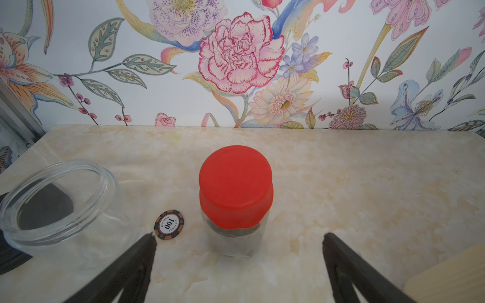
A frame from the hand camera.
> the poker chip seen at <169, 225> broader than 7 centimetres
No.
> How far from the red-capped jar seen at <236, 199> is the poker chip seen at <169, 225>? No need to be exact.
Approximately 16 centimetres.
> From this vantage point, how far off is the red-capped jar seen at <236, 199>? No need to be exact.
About 13 centimetres.
